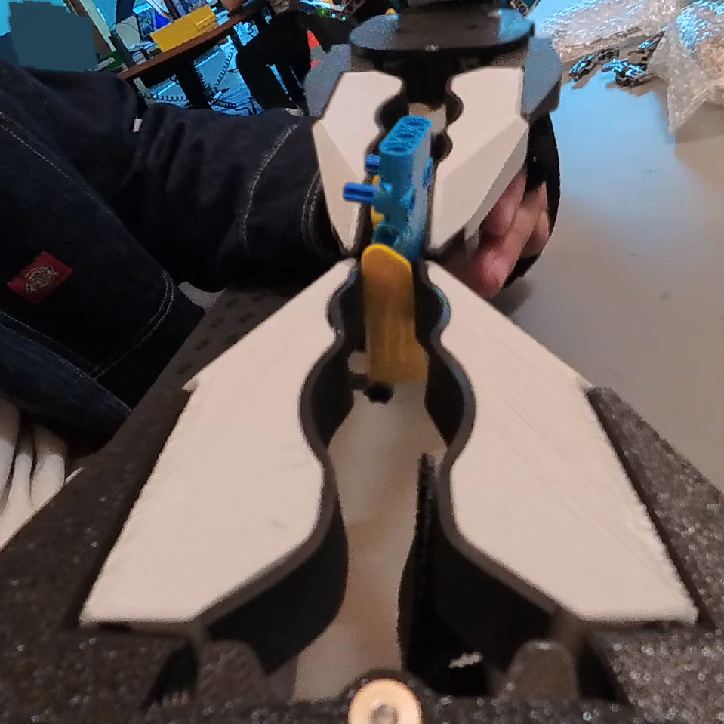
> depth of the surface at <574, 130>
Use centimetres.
44.2 centimetres
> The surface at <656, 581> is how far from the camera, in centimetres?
6.6 centimetres
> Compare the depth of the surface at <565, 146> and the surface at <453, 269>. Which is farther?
the surface at <565, 146>
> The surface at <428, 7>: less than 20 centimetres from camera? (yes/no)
no
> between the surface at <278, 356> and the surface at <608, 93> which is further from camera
the surface at <608, 93>
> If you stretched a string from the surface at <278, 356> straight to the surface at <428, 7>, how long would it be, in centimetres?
22.1 centimetres
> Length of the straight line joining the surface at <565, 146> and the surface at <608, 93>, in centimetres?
8.1 centimetres
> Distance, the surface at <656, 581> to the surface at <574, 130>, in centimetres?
44.6 centimetres
